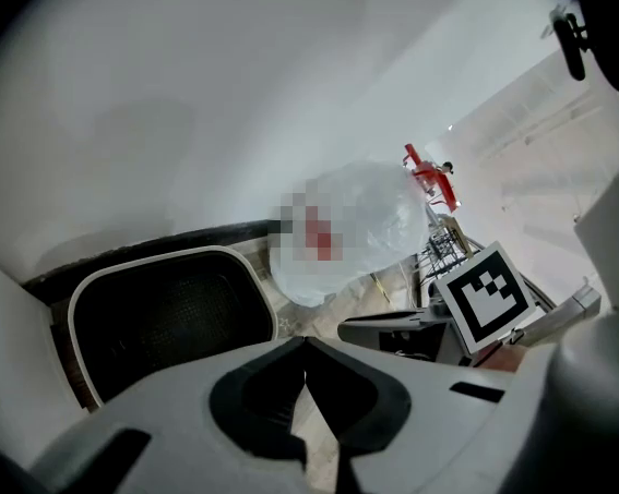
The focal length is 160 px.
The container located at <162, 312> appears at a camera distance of 19.3 cm.
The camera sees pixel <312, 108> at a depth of 21.7 cm.
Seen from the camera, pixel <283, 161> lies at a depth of 30.3 cm.
